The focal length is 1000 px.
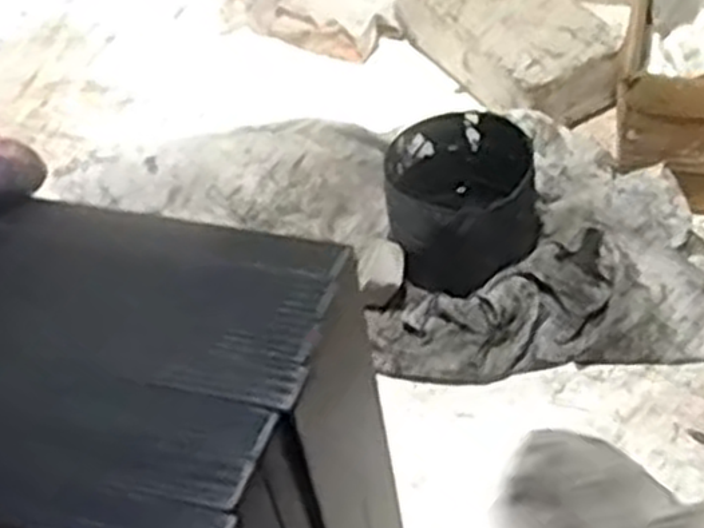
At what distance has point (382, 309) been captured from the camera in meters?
0.70

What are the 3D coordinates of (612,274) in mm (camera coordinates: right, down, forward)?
(175, 7, 654)

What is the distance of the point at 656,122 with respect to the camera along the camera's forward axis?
681mm

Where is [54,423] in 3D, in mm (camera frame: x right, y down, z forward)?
(-59, 32, 209)

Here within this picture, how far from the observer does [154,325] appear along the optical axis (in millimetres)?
224

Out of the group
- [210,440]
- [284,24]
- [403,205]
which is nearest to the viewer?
[210,440]

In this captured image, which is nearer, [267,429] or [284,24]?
[267,429]

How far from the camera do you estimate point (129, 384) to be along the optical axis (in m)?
0.21

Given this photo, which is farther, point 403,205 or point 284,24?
point 284,24

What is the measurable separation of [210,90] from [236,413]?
0.74 metres

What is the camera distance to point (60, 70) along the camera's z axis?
986 millimetres

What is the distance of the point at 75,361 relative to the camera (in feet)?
0.72

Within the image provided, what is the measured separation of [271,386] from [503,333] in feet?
1.50

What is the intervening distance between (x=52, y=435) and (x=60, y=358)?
19mm

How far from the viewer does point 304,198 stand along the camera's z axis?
798mm

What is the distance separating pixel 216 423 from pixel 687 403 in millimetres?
493

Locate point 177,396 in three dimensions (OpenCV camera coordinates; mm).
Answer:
(-35, 27, 210)

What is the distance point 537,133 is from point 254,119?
0.25 meters

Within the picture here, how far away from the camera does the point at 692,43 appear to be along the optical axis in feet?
2.53

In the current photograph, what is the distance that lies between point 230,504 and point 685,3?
700mm

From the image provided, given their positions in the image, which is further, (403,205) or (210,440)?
(403,205)

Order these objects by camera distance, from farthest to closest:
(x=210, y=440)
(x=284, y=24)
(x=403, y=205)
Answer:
(x=284, y=24), (x=403, y=205), (x=210, y=440)

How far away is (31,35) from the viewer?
1.02 metres
